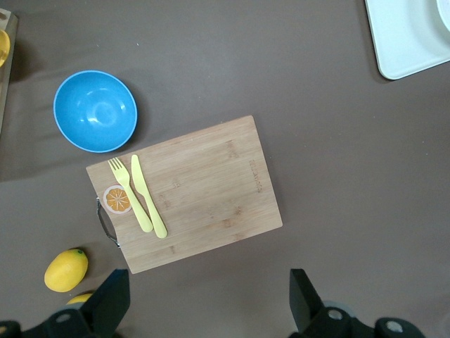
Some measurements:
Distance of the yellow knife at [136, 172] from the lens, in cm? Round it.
51 centimetres, roughly.
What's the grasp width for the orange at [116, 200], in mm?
Best guess: 45 millimetres.
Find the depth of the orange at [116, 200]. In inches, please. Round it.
It's 20 inches away.
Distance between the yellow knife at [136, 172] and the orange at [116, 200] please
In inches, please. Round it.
3 inches
